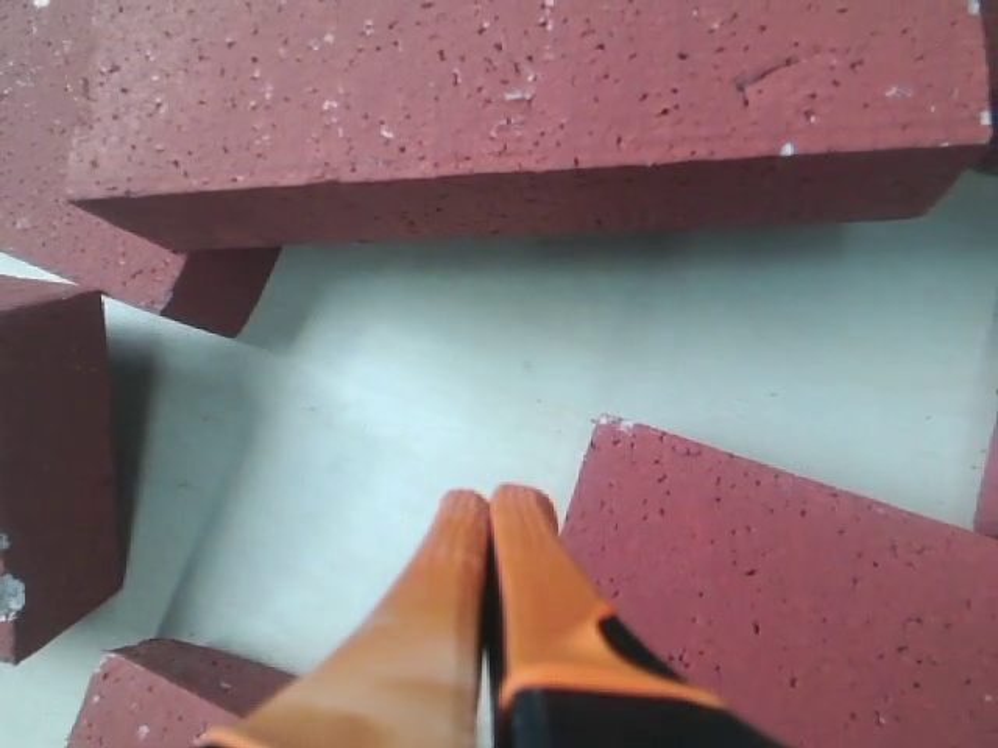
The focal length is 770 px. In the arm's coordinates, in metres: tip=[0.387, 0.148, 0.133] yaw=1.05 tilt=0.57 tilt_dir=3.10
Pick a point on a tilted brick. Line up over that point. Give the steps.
Tilted brick: pixel (530, 109)
Going straight down, the gripper lands at: (589, 503)
Offset right in the image ≈ -0.008 m
Offset up in the image ≈ 0.098 m
Image right, in the arm's axes = (cos(yaw), sin(yaw)) = (cos(1.05), sin(1.05)) = (0.498, 0.867)
Image up, in the arm's axes = (-sin(yaw), cos(yaw)) = (-0.867, 0.498)
Move = offset right × image right + offset up × image up = -0.008 × (0.498, 0.867) + 0.098 × (-0.867, 0.498) = (-0.089, 0.042) m
Goal = tip + move = (0.387, 0.148) + (-0.089, 0.042) = (0.298, 0.190) m
Distance to move = √((-0.089)² + 0.042²) = 0.098 m
Already lined up (within 0.02 m)? 0.098 ≥ 0.02, so no
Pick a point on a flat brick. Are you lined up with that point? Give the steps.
Flat brick: pixel (780, 578)
Going straight down, the gripper lands at: (589, 503)
Offset right in the image ≈ 0.050 m
Offset up in the image ≈ -0.017 m
Image right, in the arm's axes = (cos(yaw), sin(yaw)) = (cos(1.05), sin(1.05)) = (0.498, 0.867)
Image up, in the arm's axes = (-sin(yaw), cos(yaw)) = (-0.867, 0.498)
Move = offset right × image right + offset up × image up = 0.050 × (0.498, 0.867) + (-0.017) × (-0.867, 0.498) = (0.040, 0.035) m
Goal = tip + move = (0.387, 0.148) + (0.040, 0.035) = (0.427, 0.183) m
Distance to move = √(0.040² + 0.035²) = 0.053 m
Lined up (within 0.02 m)? 0.053 ≥ 0.02, so no
